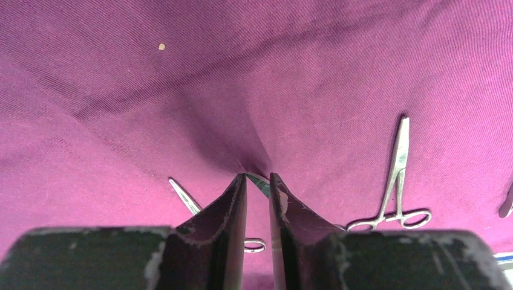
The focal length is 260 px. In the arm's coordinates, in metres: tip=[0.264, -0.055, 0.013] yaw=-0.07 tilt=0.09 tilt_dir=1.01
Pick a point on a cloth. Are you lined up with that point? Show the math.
Cloth: pixel (282, 81)
Spot straight below the gripper: (256, 172)
Offset right in the picture ≈ 0.011 m
Offset up in the picture ≈ 0.063 m
Picture right, in the arm's axes = (cos(yaw), sin(yaw)) = (cos(-0.07), sin(-0.07)) = (0.998, -0.070)
Picture up, in the arm's axes = (-sin(yaw), cos(yaw)) = (0.070, 0.998)
Move = offset right * picture right + offset up * picture up = 0.011 * (0.998, -0.070) + 0.063 * (0.070, 0.998) = (0.015, 0.062) m
Goal = tip + move = (0.264, -0.055) + (0.015, 0.062) = (0.279, 0.007) m
Length of the move = sqrt(0.015^2 + 0.062^2) = 0.064 m
Lined up (within 0.02 m)? 0.064 >= 0.02, so no
